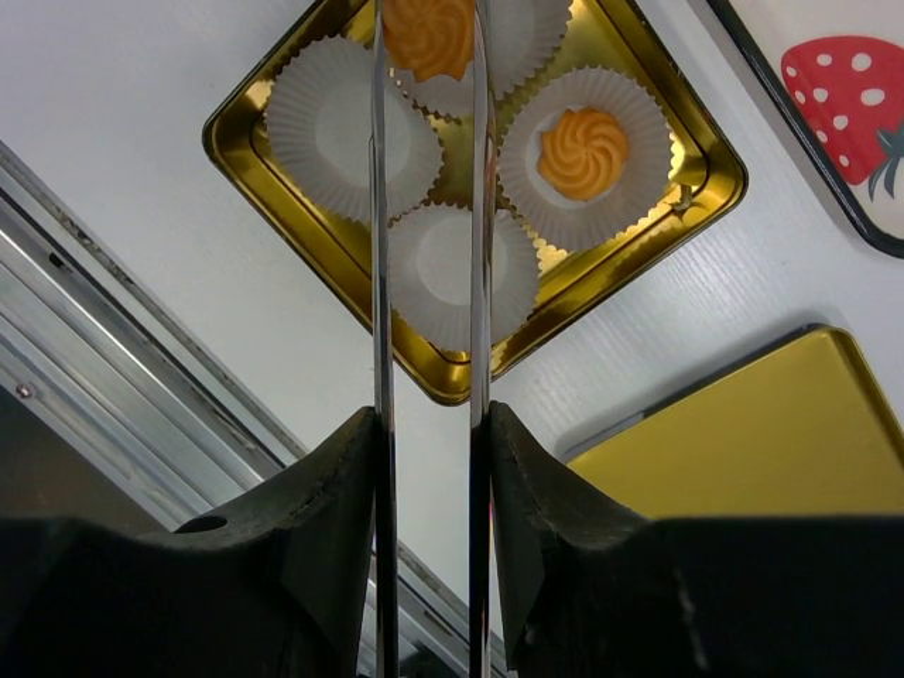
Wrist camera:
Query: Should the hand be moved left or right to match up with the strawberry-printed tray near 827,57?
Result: right
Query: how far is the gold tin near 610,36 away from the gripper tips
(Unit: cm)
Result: 20.2
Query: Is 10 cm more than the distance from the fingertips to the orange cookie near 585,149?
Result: Nope
